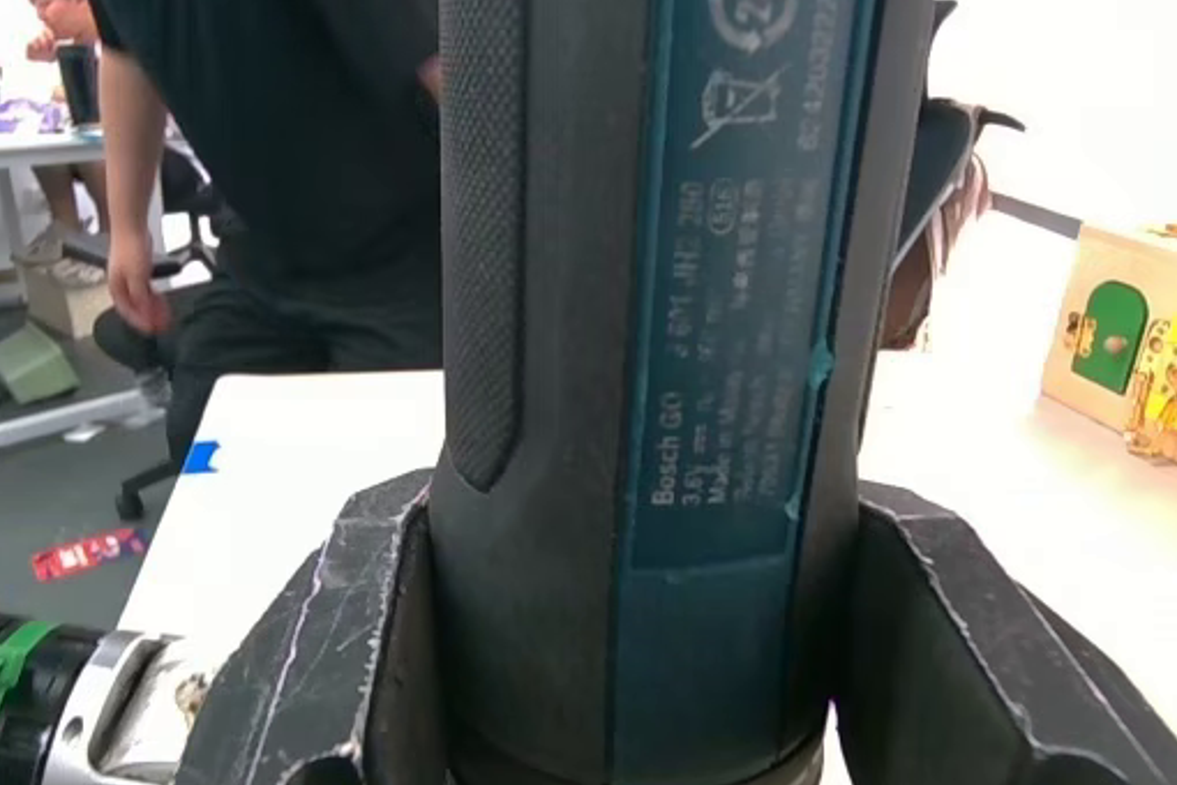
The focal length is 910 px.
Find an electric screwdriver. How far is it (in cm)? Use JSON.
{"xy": [684, 42], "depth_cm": 5.6}
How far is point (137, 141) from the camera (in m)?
1.074
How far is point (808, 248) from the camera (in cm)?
6.0
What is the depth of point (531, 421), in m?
0.064
